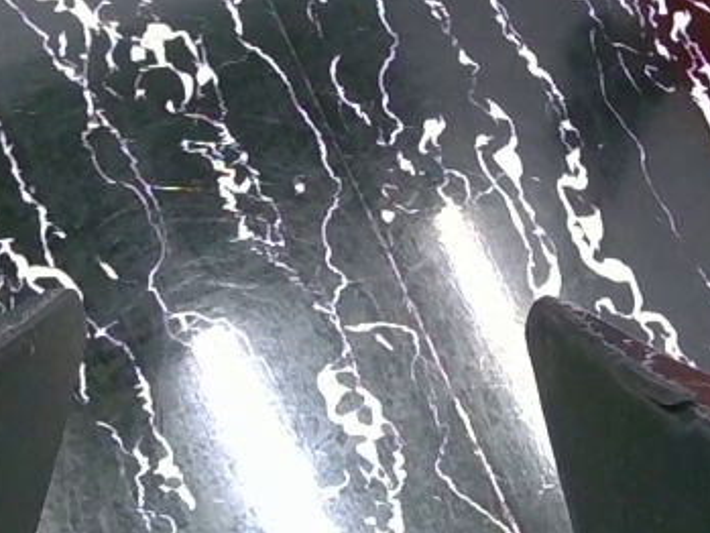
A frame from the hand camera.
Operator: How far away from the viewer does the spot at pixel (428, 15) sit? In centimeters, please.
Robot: About 43.5 centimeters from the camera.
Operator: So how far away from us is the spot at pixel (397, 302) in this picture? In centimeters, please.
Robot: 41.2 centimeters.
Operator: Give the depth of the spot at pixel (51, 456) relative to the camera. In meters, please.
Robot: It's roughly 0.131 meters from the lens.
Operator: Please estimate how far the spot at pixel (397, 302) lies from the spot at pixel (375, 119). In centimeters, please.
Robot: 9.7 centimeters or so.
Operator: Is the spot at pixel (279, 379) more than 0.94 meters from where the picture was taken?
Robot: no
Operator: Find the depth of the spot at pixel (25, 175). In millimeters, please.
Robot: The spot at pixel (25, 175) sits about 357 millimeters away.
